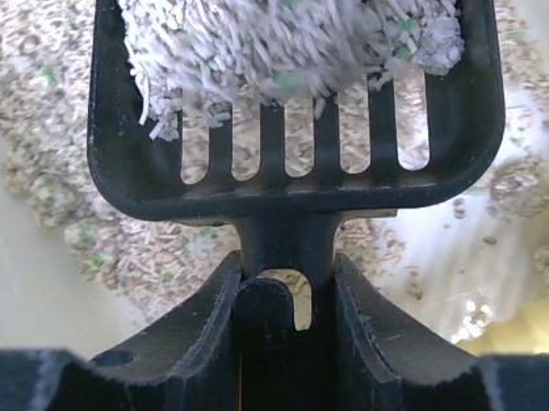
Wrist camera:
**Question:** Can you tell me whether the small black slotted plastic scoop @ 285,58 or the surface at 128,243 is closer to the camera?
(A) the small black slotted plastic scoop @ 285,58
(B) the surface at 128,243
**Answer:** (A) the small black slotted plastic scoop @ 285,58

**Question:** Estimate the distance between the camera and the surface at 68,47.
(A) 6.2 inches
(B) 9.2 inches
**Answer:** (B) 9.2 inches

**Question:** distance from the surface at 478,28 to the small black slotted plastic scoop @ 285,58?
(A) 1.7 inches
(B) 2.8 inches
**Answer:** (A) 1.7 inches

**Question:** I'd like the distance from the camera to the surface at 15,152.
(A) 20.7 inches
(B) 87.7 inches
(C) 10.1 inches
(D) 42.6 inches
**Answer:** (C) 10.1 inches

